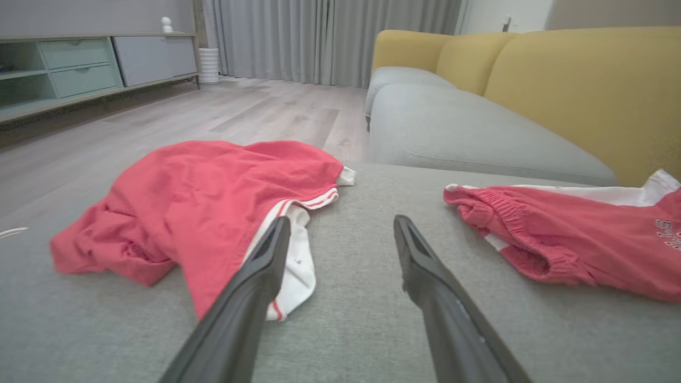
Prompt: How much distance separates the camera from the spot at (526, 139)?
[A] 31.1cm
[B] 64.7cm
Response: B

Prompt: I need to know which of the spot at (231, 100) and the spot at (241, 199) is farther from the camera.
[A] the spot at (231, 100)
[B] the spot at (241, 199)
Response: A

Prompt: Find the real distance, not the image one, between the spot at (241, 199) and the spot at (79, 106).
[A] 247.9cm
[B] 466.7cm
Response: A

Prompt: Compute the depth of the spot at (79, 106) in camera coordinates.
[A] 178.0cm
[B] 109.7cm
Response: A

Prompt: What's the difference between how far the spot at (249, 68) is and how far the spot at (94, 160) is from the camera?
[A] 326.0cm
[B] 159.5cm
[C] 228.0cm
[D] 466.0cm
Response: C

